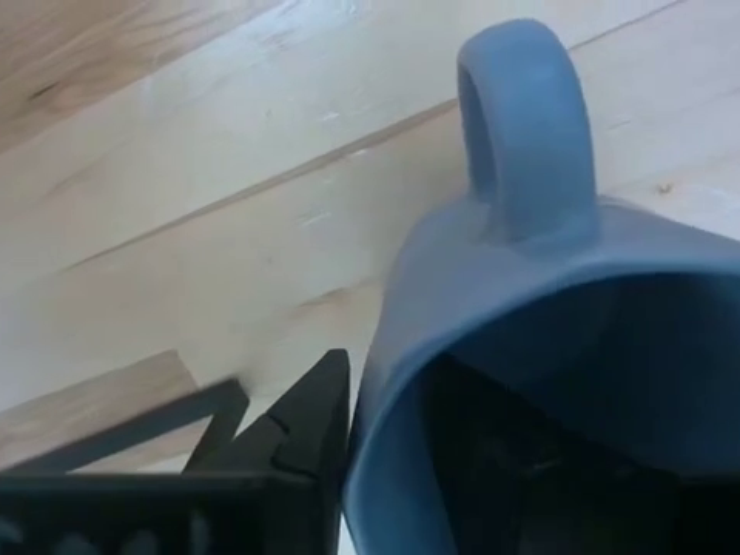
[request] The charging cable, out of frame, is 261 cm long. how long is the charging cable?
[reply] The charging cable is 261 cm long.
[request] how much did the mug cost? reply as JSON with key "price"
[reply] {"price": "can't tell from the photo"}
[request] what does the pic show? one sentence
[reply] A wrist-camera view of a black gripper at the rim of a blue-grey mug, over a light wooden surface.
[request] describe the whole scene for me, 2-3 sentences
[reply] A blue-grey mug with a single handle is close to the camera, its opening facing the lower right. Black gripper parts are at the bottom, with one reaching into the mug. Behind it all is a pale wood surface made of planks.
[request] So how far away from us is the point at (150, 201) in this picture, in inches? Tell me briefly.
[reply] 6.3 in or so.
